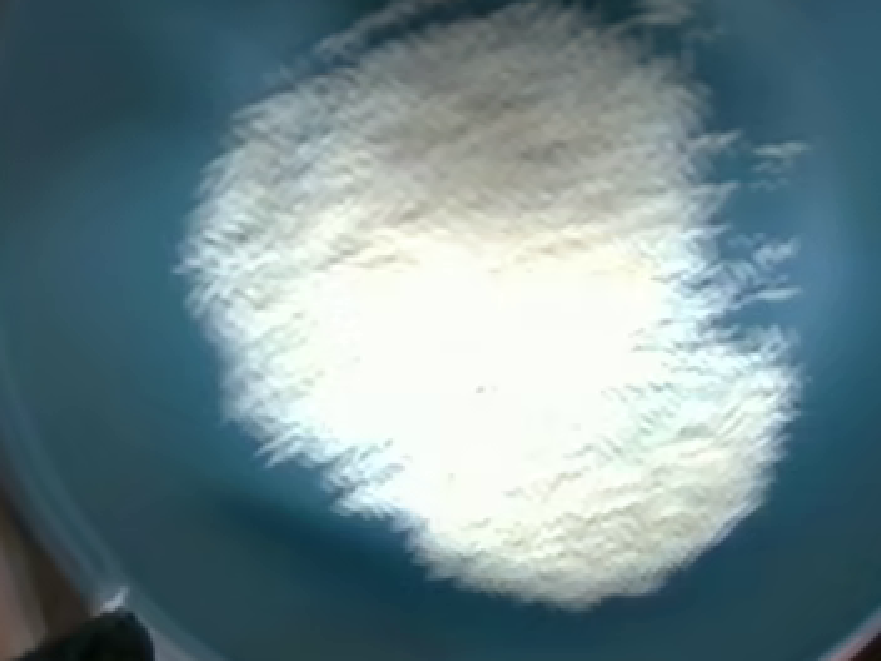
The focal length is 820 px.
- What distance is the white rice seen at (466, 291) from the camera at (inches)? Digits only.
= 7.3
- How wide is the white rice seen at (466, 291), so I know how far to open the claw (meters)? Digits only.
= 0.118
